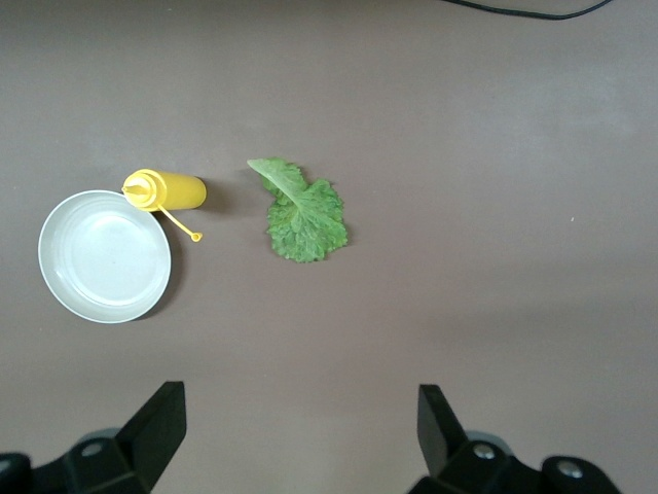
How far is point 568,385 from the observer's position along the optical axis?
602 mm

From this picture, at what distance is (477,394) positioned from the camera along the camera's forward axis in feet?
2.001

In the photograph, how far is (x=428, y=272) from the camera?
58.7cm

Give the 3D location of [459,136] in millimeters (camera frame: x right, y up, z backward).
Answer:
(180, 158, -559)

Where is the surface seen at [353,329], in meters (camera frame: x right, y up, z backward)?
(0.033, -0.123, -0.604)

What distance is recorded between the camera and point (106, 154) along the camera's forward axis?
58.2 cm

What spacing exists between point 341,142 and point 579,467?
1.696 ft

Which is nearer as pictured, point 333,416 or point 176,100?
point 176,100

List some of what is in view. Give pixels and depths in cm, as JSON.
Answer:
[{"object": "ruffled green lettuce leaf", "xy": [303, 211], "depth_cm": 56.2}, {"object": "yellow squeeze bottle", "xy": [170, 190], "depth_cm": 46.4}, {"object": "cream-white plate", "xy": [104, 257], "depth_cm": 59.7}]

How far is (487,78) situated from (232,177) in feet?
1.263

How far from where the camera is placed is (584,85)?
1.781 ft

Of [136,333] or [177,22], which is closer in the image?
[177,22]

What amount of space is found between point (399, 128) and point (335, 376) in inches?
15.04

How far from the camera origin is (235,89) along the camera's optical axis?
562mm

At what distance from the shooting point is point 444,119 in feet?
1.826

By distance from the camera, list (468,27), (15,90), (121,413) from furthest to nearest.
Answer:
(121,413)
(15,90)
(468,27)

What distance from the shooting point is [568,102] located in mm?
547

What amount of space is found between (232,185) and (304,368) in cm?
29.9
